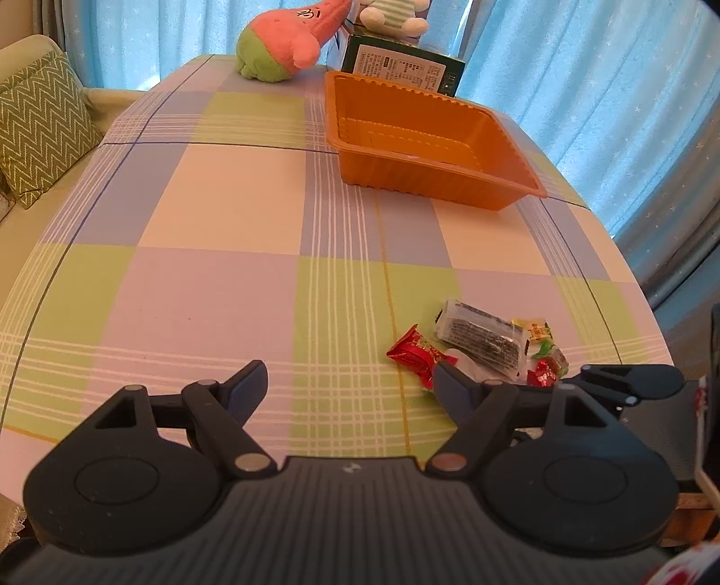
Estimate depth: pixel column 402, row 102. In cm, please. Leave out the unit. 43.7
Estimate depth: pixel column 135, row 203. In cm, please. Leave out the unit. 27.4
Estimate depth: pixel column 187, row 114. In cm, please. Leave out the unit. 38.8
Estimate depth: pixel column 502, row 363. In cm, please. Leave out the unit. 24.2
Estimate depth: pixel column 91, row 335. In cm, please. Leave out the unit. 19.1
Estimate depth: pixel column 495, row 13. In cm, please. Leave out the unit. 59.3
